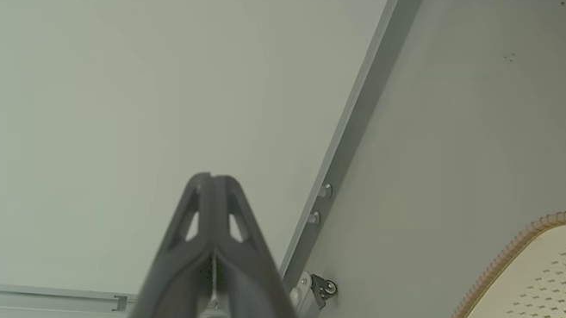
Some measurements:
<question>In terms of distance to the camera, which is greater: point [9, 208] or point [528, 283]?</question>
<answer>point [9, 208]</answer>
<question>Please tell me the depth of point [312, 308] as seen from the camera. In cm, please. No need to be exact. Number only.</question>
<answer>105</answer>
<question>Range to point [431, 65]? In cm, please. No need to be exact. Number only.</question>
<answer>83</answer>
